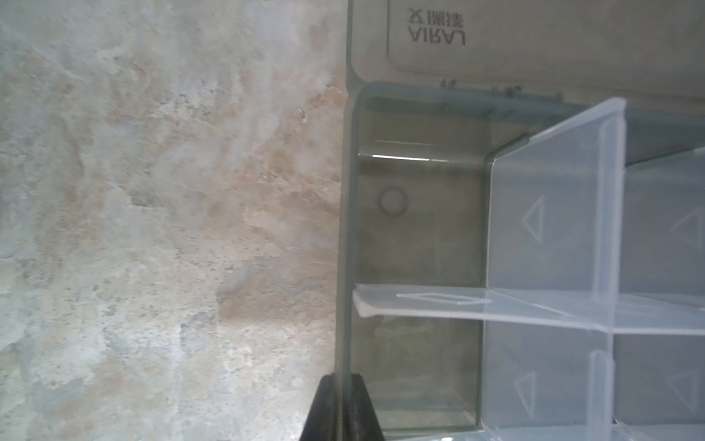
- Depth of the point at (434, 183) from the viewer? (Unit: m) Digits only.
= 0.132
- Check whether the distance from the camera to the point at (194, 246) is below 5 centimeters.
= no
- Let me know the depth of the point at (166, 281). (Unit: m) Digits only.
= 0.120
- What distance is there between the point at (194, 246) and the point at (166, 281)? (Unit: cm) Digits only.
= 2.1
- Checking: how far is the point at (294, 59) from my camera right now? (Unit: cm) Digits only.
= 13.1
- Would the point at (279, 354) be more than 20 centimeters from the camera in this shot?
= no
